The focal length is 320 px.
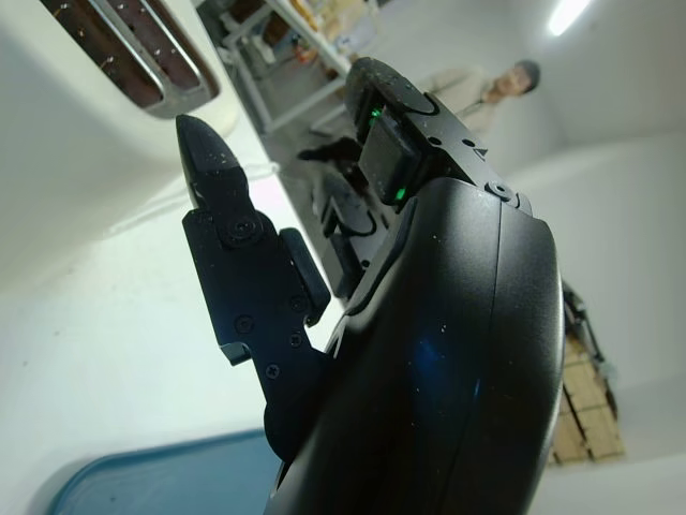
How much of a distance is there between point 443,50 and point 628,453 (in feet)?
12.27

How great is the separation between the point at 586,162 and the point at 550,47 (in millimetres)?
1052

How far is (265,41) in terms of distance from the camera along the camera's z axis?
2.65m

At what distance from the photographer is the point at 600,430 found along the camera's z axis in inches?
96.59

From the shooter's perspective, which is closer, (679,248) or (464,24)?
(679,248)

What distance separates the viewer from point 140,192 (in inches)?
5.78

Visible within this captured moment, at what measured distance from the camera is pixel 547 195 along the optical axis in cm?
281.2

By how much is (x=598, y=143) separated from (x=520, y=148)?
0.61 m

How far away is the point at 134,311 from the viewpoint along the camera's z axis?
25.7cm

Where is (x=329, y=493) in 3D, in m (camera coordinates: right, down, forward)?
(0.000, 0.039, 0.052)

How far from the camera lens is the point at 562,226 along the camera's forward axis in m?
2.76

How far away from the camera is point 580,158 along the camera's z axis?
2.72 metres

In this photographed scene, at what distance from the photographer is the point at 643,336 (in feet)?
8.51

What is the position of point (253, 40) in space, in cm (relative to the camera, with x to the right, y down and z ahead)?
(-62.8, -172.3, 260.8)

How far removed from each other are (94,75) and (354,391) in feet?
0.45

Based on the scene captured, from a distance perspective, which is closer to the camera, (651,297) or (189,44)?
(189,44)
